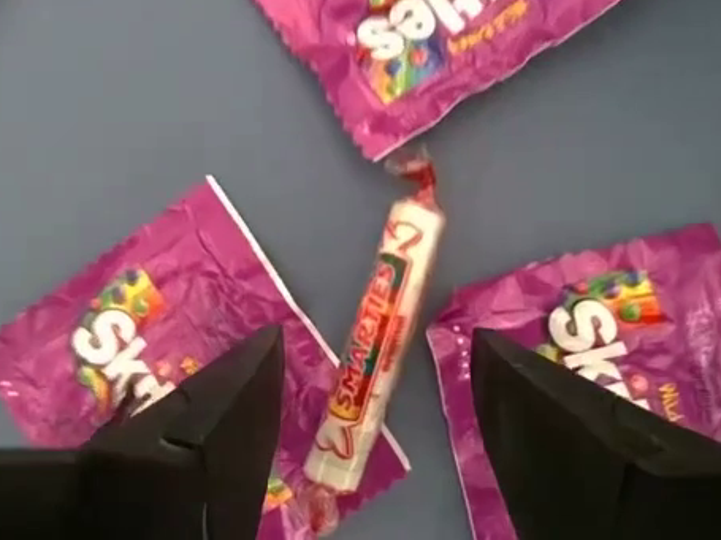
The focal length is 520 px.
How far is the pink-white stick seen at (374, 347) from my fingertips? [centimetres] It's 0.2 centimetres.
